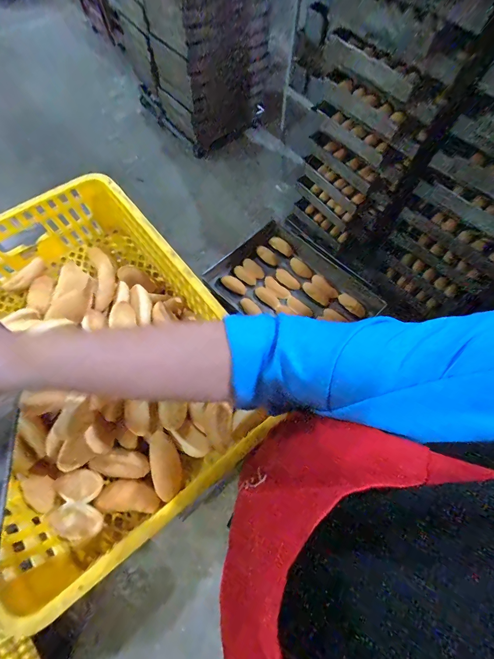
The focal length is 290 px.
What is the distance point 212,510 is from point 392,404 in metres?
1.322

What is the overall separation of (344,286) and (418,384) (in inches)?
34.50

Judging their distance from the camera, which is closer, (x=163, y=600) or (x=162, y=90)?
(x=163, y=600)

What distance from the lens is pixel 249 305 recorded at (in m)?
0.973

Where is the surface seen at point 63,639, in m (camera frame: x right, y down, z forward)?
(-0.631, 1.066, 1.002)

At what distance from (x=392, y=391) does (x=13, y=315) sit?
61.2cm

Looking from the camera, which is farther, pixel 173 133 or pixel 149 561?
pixel 173 133

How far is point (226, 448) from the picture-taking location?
432mm

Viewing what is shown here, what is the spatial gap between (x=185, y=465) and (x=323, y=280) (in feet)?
2.565

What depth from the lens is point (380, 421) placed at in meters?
0.197

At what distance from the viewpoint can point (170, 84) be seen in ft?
6.420

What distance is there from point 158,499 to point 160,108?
8.209ft

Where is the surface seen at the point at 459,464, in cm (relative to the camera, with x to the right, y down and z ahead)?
(11.6, 7.4, 15.9)

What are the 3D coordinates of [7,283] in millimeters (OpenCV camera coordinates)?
(-498, -95, 607)

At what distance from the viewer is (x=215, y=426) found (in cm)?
44.4

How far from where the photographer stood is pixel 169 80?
1.915m

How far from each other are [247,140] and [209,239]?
67.2 centimetres

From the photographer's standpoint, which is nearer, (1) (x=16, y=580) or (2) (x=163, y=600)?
(1) (x=16, y=580)

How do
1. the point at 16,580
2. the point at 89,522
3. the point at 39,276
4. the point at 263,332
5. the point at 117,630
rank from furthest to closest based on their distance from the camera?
1. the point at 117,630
2. the point at 39,276
3. the point at 89,522
4. the point at 16,580
5. the point at 263,332

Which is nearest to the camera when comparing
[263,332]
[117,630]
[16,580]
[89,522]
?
[263,332]

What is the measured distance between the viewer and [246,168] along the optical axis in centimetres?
141.2

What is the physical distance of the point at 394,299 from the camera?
101.5 centimetres

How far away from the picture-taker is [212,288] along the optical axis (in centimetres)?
99.1
